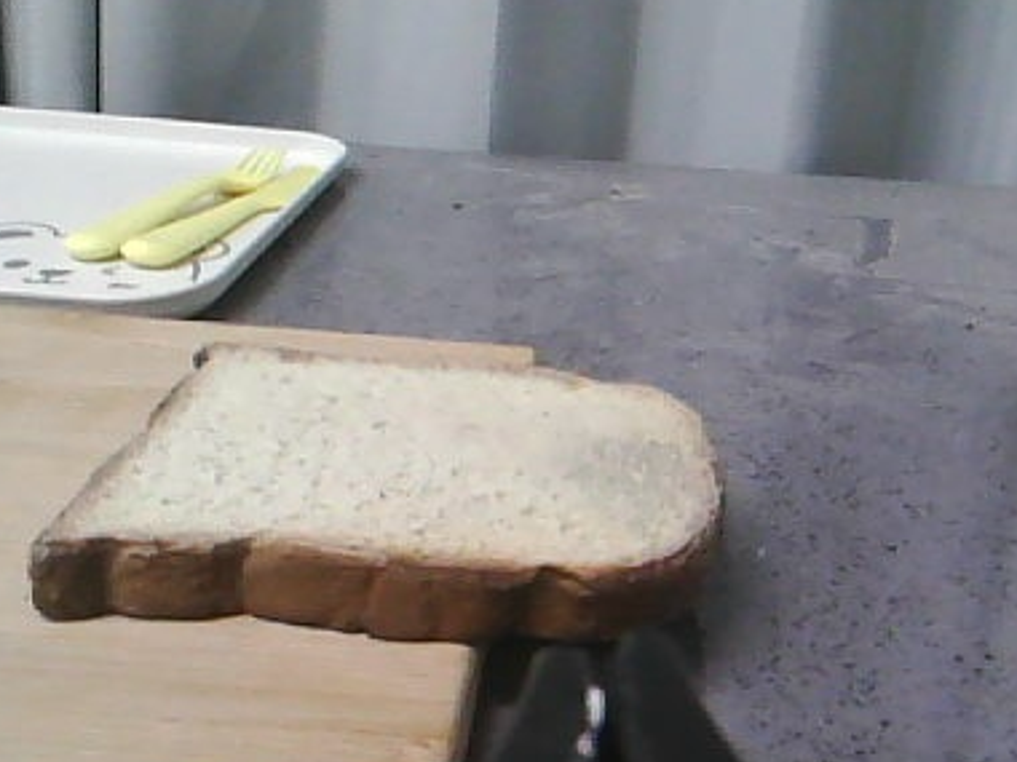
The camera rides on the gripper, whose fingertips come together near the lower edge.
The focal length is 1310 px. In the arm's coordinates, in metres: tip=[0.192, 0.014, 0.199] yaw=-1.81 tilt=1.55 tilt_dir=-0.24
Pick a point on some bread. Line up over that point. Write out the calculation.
Bread: pixel (381, 498)
Where the gripper would land: below the image
Error right in the image ≈ -0.049 m
Error up in the image ≈ 0.161 m
Image right, in the arm's axes = (cos(yaw), sin(yaw)) = (cos(-1.81), sin(-1.81)) = (-0.237, -0.972)
Image up, in the arm's axes = (-sin(yaw), cos(yaw)) = (0.972, -0.237)
Move = error right · image right + error up · image up = -0.049 · (-0.237, -0.972) + 0.161 · (0.972, -0.237) = (0.168, 0.009) m
Goal = tip + move = (0.192, 0.014) + (0.168, 0.009) = (0.360, 0.023) m
Length of the move = √(0.168² + 0.009²) = 0.168 m
Lined up already (within 0.02 m)? 0.168 ≥ 0.02, so no
